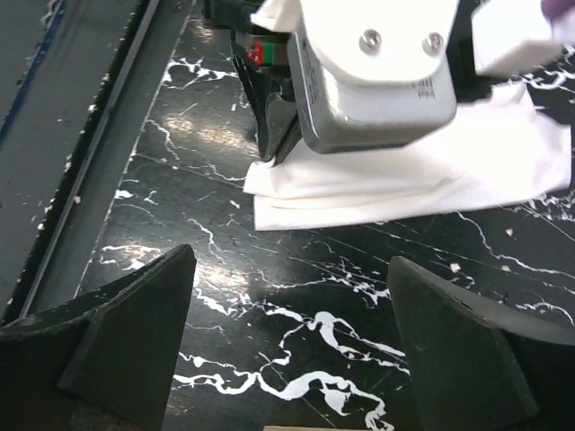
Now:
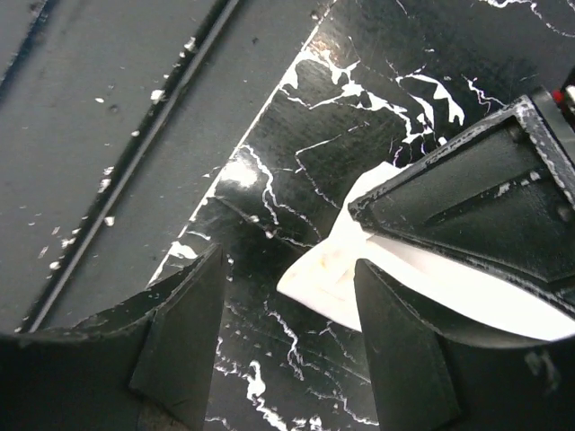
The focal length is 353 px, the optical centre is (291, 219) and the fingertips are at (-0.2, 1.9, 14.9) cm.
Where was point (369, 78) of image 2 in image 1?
[211, 63]
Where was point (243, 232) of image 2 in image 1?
[158, 170]
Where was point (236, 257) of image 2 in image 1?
[157, 188]
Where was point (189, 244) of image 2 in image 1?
[125, 189]
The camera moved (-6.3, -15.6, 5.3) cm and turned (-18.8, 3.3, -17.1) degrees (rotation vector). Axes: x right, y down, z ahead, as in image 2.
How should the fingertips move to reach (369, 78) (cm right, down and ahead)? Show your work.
Same point in image 1: (211, 63)
Lens distortion: small
Corrected for the turn = (211, 63) rotated by (18.8, -3.3, 17.1) degrees = (250, -135)
Parallax in y = -135 − 78 = -213 px
Pixels from centre = -135 − 219 = -354 px
Depth = (focal length × move down − pixels from centre × move ahead) ÷ parallax = (353 × (-15.6) − (-354) × 5.3) ÷ (-213) = (-5506.8 − (-1876.2)) ÷ (-213) = -3630.6 ÷ (-213) = 17.0 cm
Right of the camera = (x − centre x) × depth ÷ focal length = (369 − 291) × 17.0 ÷ 353 = 3.8 cm
Down from the camera = (y − centre y) × depth ÷ focal length = (78 − 219) × 17.0 ÷ 353 = -6.8 cm
From the fingertips = (right, down, depth) − fingertips = (3.8, -6.8, 17.0) − (-0.2, 1.9, 14.9) = (4.0, -8.7, 2.1) cm
Is that point where the fingertips would close? no
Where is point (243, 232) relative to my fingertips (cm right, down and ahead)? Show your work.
Same point in image 1: (158, 170)
Lens distortion: small
Corrected for the turn = (158, 170) rotated by (18.8, -3.3, 17.1) degrees = (158, -8)
Parallax in y = -8 − 232 = -240 px
Pixels from centre = -8 − 219 = -227 px
Depth = (focal length × move down − pixels from centre × move ahead) ÷ parallax = (353 × (-15.6) − (-227) × 5.3) ÷ (-240) = (-5506.8 − (-1203.1)) ÷ (-240) = -4303.7 ÷ (-240) = 17.9 cm
Right of the camera = (x − centre x) × depth ÷ focal length = (243 − 291) × 17.9 ÷ 353 = -2.4 cm
Down from the camera = (y − centre y) × depth ÷ focal length = (232 − 219) × 17.9 ÷ 353 = 0.7 cm
From the fingertips = (right, down, depth) − fingertips = (-2.4, 0.7, 17.9) − (-0.2, 1.9, 14.9) = (-2.2, -1.2, 3.0) cm
Is that point where the fingertips would close? no
